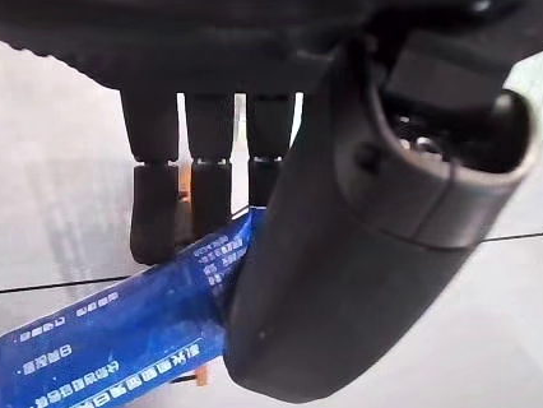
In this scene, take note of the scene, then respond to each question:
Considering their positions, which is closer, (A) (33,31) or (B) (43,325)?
(A) (33,31)

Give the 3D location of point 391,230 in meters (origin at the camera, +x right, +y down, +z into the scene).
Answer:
(0.018, 0.004, 0.058)

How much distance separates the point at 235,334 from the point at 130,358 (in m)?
0.031

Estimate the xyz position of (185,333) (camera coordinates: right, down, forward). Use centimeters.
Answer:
(-2.4, 3.6, 10.7)

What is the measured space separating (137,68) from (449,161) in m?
0.053

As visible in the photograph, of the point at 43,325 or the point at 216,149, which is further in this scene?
the point at 216,149

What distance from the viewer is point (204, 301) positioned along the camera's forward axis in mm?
111

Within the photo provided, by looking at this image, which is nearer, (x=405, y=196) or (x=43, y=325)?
(x=405, y=196)

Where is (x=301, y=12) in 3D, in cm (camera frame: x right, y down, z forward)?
(0.4, -2.3, 4.8)

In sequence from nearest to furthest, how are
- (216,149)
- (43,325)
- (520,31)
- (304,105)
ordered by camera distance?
(520,31) < (304,105) < (43,325) < (216,149)

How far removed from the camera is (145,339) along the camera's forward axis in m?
0.103

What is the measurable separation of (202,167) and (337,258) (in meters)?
0.106

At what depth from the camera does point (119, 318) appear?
105 mm

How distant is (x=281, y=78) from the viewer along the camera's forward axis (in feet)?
0.232

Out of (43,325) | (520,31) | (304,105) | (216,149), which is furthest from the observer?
(216,149)

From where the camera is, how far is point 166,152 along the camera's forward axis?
0.462 ft

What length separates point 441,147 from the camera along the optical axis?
0.057m

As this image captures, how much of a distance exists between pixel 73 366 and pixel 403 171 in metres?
0.094

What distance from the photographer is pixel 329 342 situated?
0.246ft

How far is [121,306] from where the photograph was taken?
108 millimetres

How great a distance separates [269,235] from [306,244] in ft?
0.038

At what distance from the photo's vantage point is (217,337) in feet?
0.365

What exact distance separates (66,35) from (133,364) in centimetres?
8.2
